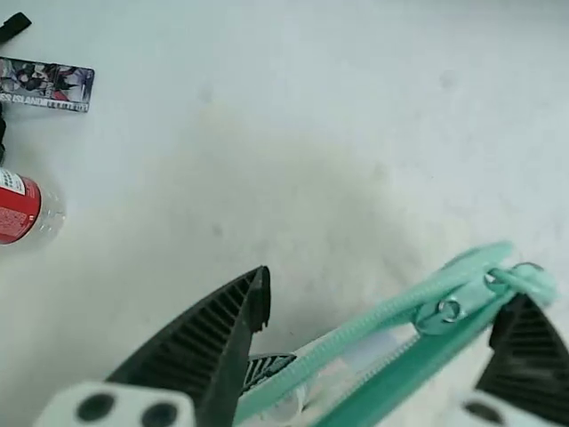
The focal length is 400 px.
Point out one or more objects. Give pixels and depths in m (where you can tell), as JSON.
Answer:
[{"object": "patterned flat strip", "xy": [44, 84], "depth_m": 0.404}, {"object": "green zipper", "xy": [391, 330]}, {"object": "metal slider", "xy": [444, 311]}, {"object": "white table", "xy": [338, 133], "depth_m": 0.358}]

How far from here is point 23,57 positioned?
45.0cm

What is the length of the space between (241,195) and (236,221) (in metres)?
0.024

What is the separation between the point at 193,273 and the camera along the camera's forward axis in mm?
351

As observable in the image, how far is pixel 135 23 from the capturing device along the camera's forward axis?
43.0cm

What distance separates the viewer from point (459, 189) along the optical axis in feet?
1.069

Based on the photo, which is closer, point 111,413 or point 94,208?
point 111,413

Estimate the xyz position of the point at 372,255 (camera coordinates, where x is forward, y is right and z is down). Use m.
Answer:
(0.326, 0.064, 0.034)

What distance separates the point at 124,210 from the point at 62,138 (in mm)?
112

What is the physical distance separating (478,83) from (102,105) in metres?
0.360

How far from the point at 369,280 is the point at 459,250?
7.4cm

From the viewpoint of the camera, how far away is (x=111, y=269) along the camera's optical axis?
366 millimetres

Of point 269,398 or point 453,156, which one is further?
point 453,156

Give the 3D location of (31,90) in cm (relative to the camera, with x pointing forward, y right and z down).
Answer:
(40.0, -26.1, -12.3)

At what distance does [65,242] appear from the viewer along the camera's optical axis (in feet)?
1.252

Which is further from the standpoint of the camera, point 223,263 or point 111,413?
point 223,263

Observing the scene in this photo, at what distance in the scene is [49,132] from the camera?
1.365 feet

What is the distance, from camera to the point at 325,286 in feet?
1.073
